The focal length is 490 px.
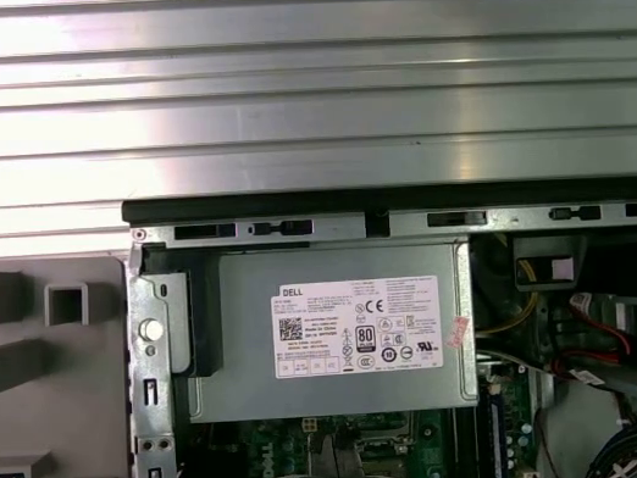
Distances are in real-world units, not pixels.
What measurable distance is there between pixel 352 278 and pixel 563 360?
20.5 cm

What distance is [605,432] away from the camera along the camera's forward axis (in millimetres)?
377

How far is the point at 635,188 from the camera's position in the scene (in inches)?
8.81

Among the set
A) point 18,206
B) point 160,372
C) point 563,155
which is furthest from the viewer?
point 563,155

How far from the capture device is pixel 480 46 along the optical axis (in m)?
0.402

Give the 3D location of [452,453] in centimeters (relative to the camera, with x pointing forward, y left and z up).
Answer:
(35.6, -10.0, -16.1)

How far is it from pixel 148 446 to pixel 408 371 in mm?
119

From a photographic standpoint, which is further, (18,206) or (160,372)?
(18,206)

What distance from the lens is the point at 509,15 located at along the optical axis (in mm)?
406

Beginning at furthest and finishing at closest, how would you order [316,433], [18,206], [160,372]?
1. [18,206]
2. [316,433]
3. [160,372]

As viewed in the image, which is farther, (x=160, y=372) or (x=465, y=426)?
(x=465, y=426)

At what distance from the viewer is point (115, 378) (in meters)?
0.360

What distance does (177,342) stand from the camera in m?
0.204

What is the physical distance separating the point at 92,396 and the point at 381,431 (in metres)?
0.221

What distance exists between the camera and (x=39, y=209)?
37.3 cm

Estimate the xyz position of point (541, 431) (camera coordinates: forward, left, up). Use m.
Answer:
(0.364, -0.170, -0.147)

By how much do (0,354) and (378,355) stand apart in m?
0.255

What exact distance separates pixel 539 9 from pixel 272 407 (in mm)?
384

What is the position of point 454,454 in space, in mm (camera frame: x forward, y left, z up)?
(355, -102, -161)

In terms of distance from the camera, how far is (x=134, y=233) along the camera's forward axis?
21.0cm

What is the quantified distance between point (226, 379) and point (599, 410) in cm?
31.7

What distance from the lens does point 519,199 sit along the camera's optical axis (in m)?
0.220

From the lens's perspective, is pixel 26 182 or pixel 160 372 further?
pixel 26 182
